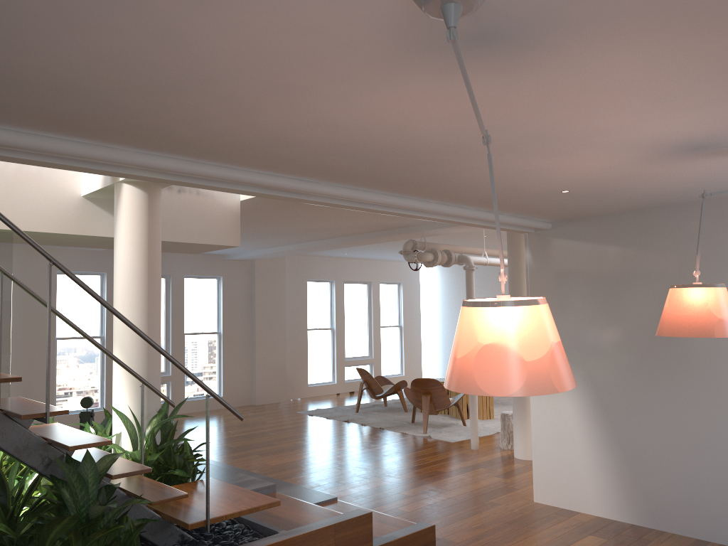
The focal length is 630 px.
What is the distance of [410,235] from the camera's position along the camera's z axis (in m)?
8.28

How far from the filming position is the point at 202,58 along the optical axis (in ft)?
6.04

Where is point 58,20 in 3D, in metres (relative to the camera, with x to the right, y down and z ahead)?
(-0.77, -0.64, 1.59)

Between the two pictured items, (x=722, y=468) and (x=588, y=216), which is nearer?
(x=722, y=468)

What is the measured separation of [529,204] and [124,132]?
2.83 metres

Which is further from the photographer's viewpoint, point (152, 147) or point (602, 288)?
point (602, 288)

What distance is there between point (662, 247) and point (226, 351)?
8.23 meters

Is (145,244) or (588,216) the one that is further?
(588,216)

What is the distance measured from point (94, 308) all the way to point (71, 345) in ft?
2.15

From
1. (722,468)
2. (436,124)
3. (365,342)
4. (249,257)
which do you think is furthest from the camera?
(365,342)

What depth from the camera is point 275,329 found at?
11.8 metres

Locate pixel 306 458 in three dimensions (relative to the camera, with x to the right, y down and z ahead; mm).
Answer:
(-641, 2083, 7062)

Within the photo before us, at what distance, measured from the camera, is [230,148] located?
2.82 metres

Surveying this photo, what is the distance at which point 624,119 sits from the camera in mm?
2504

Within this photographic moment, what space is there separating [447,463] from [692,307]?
14.4 feet

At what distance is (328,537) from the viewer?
12.0 ft

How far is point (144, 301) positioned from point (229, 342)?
6.96m

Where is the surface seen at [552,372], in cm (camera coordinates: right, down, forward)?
(48, 25, 160)

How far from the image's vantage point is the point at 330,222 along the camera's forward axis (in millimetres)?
7560

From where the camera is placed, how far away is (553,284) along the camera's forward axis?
206 inches

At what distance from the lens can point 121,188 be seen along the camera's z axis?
4.50 meters

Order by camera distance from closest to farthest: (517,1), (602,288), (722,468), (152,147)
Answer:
(517,1), (152,147), (722,468), (602,288)

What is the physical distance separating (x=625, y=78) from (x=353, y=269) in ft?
37.7
